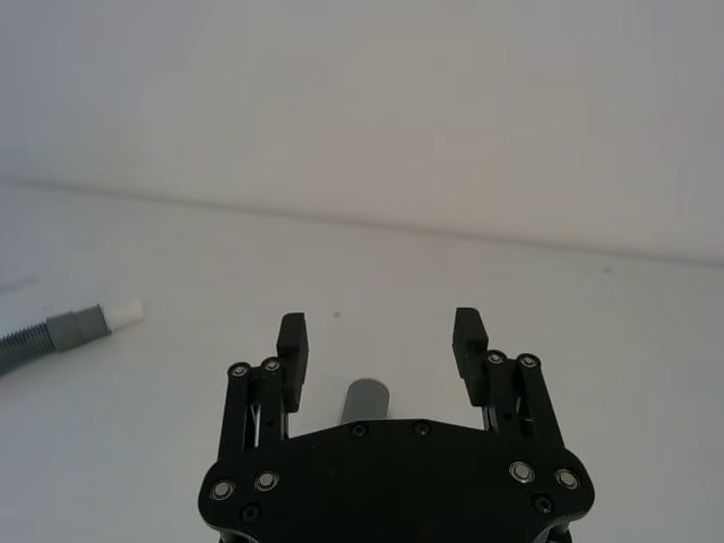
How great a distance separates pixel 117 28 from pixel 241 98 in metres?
0.14

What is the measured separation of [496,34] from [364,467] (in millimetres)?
355

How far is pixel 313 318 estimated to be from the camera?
0.37m

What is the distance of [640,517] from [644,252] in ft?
0.92

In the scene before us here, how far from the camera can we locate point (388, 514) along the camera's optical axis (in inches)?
3.77

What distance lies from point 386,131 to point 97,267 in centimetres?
31.4

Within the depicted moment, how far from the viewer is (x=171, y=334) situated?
35.8cm

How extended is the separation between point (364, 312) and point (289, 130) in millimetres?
213

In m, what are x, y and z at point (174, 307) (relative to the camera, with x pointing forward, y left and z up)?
(0.385, 0.165, -0.031)

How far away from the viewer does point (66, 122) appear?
519 mm

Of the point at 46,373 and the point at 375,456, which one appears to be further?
the point at 46,373

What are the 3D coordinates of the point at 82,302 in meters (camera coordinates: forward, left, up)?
(0.393, 0.252, -0.028)

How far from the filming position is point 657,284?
38.6 centimetres

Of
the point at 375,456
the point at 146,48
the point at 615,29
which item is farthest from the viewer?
the point at 146,48

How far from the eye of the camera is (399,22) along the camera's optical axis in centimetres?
36.8

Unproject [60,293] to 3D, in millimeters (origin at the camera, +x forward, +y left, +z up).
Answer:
(404, 279, -21)

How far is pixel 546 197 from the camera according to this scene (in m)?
0.42

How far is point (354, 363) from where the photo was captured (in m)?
0.33

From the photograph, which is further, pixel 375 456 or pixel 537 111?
pixel 537 111

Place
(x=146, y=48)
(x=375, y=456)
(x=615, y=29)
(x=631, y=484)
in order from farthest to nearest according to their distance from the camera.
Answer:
(x=146, y=48), (x=615, y=29), (x=631, y=484), (x=375, y=456)

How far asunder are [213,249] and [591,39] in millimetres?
383

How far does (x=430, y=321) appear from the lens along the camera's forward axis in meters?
0.37

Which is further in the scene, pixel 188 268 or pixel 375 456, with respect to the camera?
pixel 188 268
